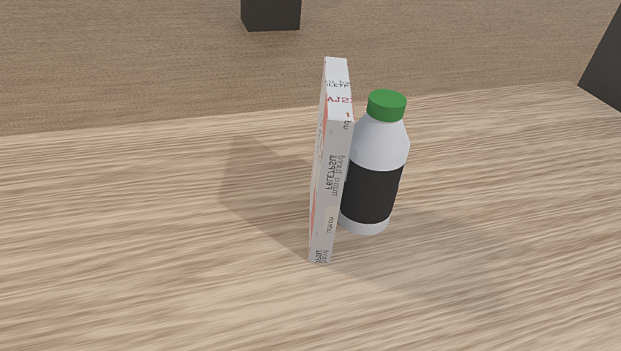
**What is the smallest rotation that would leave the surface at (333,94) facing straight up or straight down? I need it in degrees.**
Around 0 degrees

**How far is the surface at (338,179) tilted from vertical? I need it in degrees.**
Around 0 degrees

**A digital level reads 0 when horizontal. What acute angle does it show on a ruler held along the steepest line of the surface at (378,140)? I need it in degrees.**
Around 62 degrees

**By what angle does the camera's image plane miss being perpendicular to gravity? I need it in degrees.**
Around 51 degrees

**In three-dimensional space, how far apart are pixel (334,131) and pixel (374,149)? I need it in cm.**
Around 6.8 cm

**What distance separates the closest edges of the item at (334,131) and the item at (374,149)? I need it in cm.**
Around 0.6 cm

